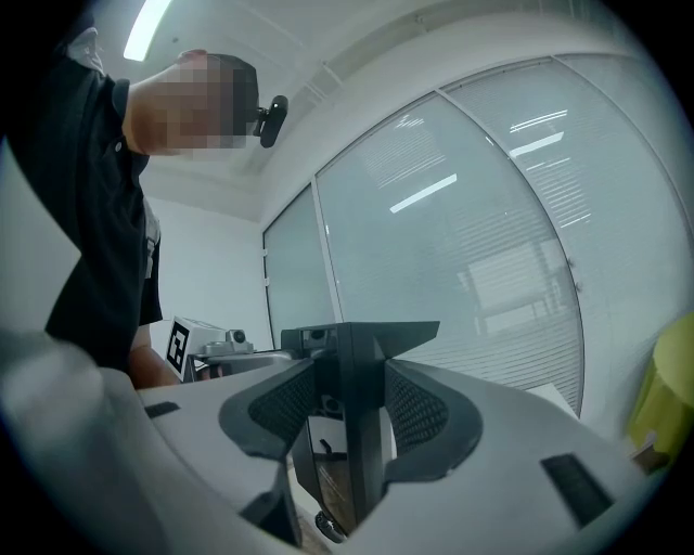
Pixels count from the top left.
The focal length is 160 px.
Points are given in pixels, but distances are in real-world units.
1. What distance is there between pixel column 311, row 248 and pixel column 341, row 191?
44.8 centimetres
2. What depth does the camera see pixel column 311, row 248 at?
115.6 centimetres
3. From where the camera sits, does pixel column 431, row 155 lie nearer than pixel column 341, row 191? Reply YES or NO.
YES
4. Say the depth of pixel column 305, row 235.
121.9 centimetres
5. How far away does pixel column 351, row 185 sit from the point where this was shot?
96.6 centimetres
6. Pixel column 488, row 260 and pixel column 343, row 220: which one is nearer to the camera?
pixel column 488, row 260
